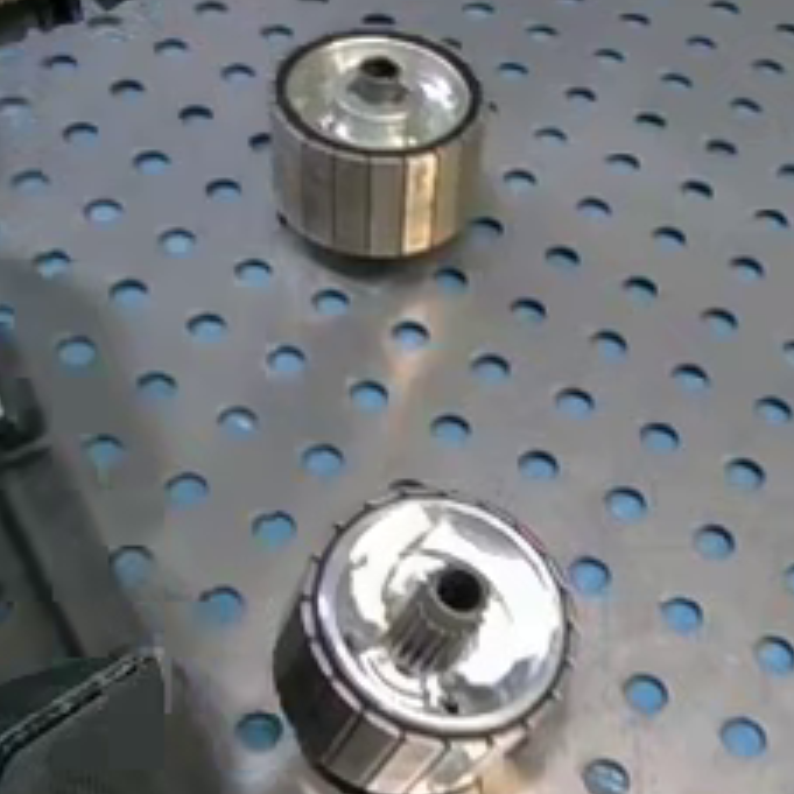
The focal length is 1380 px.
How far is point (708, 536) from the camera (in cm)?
21.9
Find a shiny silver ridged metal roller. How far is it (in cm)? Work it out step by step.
Position in the image: (379, 110)
Edge pixels: (274, 137), (473, 154)
Size in pixels = √((473 − 274)² + (154 − 137)²) = 200 px
True size ≈ 3.3 cm
Depth = focal length × true size / size in pixels = 1380 × 3.3 / 200 = 22.8 cm
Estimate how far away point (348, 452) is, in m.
0.219
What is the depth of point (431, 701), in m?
0.171
